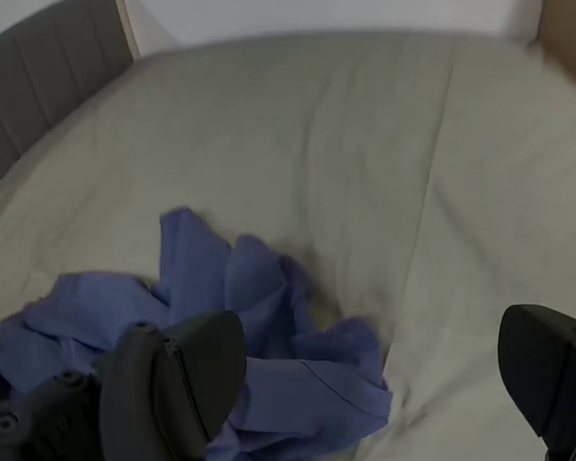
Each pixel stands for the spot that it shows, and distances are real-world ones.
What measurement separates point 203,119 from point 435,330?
49.1 centimetres

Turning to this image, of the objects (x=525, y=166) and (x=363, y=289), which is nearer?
(x=363, y=289)

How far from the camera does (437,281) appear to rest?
24.8cm

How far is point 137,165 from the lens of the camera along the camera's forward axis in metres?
0.475

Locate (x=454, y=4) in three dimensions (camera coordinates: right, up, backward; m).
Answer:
(0.454, 0.659, -0.628)

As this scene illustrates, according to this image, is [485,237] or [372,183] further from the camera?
[372,183]

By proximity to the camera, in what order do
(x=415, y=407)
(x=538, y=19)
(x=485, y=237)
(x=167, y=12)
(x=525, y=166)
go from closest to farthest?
(x=415, y=407) → (x=485, y=237) → (x=525, y=166) → (x=538, y=19) → (x=167, y=12)

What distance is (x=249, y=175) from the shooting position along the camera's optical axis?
394 mm

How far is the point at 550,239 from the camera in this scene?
23.2 cm

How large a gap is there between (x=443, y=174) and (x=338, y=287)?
0.186 meters

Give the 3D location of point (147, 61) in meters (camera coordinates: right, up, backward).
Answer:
(-0.548, 0.562, -0.952)

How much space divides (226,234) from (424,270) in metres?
0.207

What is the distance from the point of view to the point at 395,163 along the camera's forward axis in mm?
350

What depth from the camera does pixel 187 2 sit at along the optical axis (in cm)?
86.6

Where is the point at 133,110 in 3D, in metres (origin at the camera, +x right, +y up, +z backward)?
(-0.376, 0.252, -0.641)

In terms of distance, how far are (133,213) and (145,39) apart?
1.013m

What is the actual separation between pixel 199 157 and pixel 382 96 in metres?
0.312

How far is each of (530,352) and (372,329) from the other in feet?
0.546

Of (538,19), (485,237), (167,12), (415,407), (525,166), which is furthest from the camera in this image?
(167,12)

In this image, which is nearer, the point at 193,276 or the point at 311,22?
the point at 193,276

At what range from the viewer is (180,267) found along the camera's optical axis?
12.06 inches

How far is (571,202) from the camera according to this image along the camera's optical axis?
24.7 centimetres

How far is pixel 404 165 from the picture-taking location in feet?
1.134
